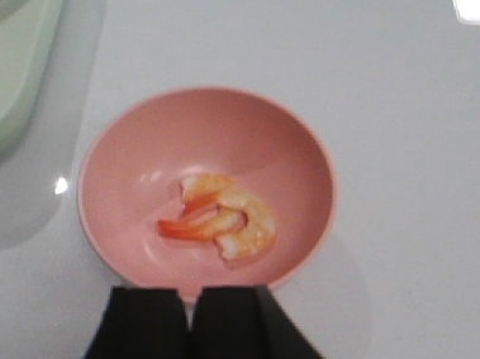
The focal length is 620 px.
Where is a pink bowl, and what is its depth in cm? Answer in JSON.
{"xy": [228, 130], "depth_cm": 37.3}
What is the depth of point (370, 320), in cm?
34.3
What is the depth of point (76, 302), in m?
0.359
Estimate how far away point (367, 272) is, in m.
0.358
